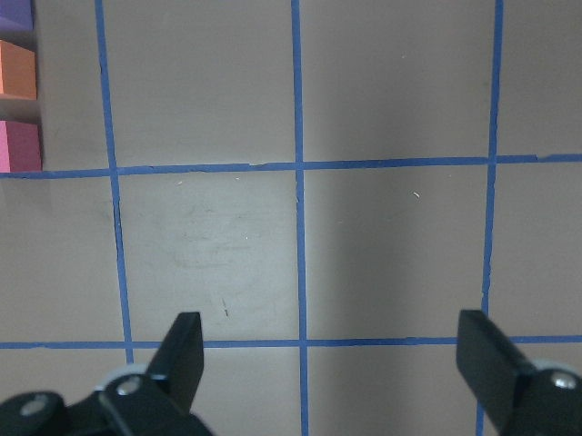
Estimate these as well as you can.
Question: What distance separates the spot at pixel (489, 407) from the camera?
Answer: approximately 12 centimeters

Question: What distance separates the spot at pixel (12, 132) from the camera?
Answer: approximately 50 centimeters

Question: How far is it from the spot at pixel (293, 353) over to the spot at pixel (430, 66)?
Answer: approximately 41 centimeters

